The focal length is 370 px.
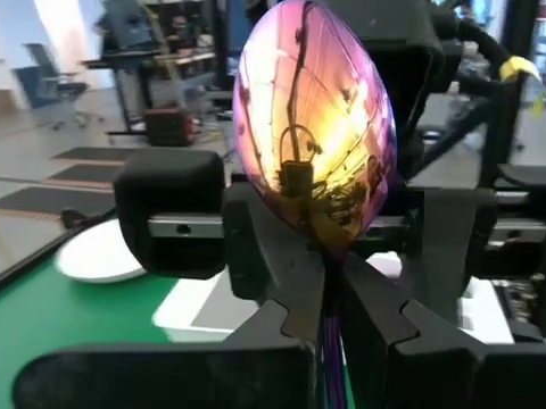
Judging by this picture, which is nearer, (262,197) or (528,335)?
(262,197)

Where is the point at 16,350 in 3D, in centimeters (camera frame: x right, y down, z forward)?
(-32.9, 18.8, 49.3)

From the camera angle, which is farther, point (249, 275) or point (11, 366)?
point (11, 366)

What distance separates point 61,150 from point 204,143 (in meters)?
1.92

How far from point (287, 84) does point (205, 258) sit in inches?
3.89

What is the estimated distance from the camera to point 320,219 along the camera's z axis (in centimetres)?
9.5

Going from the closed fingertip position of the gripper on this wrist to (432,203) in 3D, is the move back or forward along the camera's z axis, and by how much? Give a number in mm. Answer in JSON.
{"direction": "forward", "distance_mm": 30}

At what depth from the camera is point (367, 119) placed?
9.1cm

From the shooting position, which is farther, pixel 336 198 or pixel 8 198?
pixel 8 198

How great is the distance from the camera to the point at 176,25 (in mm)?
4904

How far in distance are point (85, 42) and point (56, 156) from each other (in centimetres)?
161.9

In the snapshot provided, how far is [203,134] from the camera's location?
5.08 m

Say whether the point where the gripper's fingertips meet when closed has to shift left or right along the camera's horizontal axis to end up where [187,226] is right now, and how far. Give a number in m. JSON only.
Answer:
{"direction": "left", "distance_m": 0.054}

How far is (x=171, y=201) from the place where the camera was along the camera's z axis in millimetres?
157

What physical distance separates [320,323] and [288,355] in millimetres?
35

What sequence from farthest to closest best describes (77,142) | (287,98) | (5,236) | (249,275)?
(77,142), (5,236), (249,275), (287,98)

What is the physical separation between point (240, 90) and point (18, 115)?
7.06m

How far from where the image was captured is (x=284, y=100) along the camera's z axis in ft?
0.30

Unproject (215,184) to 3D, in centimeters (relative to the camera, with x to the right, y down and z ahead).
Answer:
(-2.4, -0.8, 15.9)

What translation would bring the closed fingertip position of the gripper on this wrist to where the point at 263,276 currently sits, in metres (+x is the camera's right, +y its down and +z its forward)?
(-0.022, 0.006, 0.027)

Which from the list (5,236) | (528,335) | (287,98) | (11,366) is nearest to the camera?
(287,98)

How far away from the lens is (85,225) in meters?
0.78

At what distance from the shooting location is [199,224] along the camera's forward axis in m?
0.16

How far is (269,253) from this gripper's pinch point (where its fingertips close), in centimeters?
2.9

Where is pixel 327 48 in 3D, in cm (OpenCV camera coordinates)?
(1.3, -3.9, 9.0)

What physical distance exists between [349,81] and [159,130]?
5051mm

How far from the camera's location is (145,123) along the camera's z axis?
4.84 m
